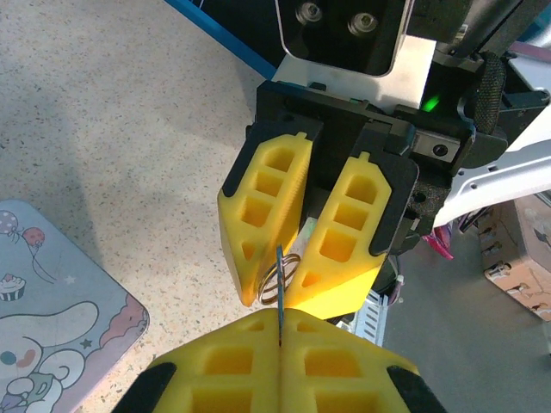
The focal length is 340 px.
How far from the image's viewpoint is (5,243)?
0.672 feet

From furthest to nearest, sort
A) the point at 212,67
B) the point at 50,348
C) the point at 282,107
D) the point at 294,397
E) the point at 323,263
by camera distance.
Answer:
the point at 212,67 > the point at 50,348 > the point at 282,107 > the point at 323,263 > the point at 294,397

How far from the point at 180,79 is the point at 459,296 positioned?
0.55 m

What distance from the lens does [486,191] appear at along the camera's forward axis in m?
0.33

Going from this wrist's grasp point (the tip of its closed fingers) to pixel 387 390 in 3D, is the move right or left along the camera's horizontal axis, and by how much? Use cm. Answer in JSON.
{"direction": "right", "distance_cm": 1.7}

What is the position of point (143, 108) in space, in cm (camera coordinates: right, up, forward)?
(-16.5, 12.2, 41.7)

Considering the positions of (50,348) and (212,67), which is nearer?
(50,348)

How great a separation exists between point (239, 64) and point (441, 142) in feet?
1.66

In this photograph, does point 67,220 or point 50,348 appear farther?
point 67,220

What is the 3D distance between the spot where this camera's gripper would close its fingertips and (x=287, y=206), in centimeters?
4.6

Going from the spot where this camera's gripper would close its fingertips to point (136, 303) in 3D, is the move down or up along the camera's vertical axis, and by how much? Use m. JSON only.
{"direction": "down", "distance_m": 0.031}

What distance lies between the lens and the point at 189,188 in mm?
390

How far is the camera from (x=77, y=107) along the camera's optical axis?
1.213ft

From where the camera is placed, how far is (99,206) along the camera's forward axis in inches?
12.75

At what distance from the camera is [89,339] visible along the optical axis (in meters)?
0.20

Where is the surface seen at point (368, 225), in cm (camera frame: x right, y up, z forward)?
(3.2, -0.7, 11.4)

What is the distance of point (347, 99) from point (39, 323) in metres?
0.21

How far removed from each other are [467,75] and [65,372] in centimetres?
28.1

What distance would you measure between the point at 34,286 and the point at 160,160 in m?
0.21

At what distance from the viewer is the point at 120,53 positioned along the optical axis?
448mm

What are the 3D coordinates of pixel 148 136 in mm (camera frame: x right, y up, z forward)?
(-151, 83, 398)

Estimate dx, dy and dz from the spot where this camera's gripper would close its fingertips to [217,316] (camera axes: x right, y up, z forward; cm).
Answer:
(-5.8, -7.3, 23.3)

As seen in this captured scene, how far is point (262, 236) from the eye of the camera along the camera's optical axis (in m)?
0.12

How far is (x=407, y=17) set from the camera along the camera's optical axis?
0.10 meters

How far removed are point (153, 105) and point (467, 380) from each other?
0.56m

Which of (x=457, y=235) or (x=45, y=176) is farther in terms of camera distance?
(x=457, y=235)

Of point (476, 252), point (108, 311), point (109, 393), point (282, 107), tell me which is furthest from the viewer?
point (476, 252)
